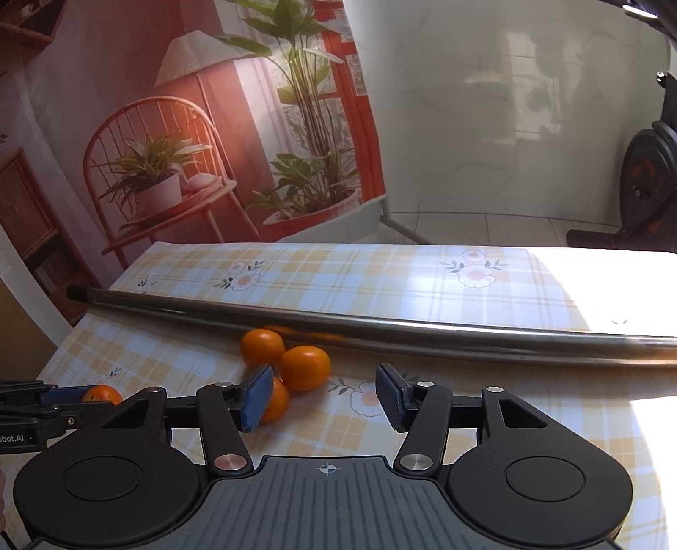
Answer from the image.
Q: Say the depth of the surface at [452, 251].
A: Approximately 33.7 cm.
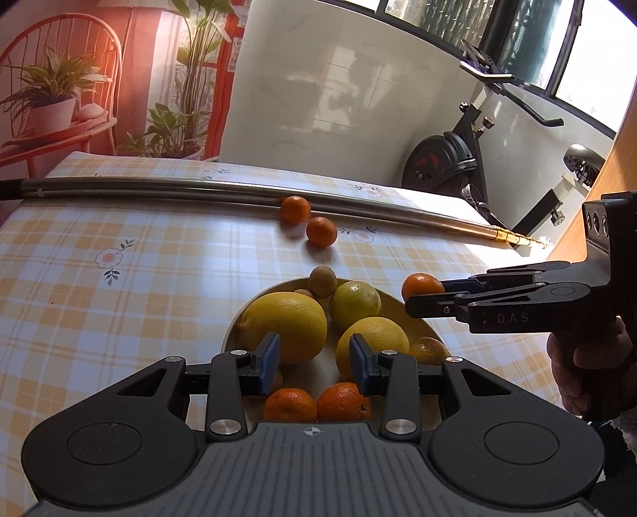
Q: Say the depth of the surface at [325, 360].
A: Approximately 24.0 cm.
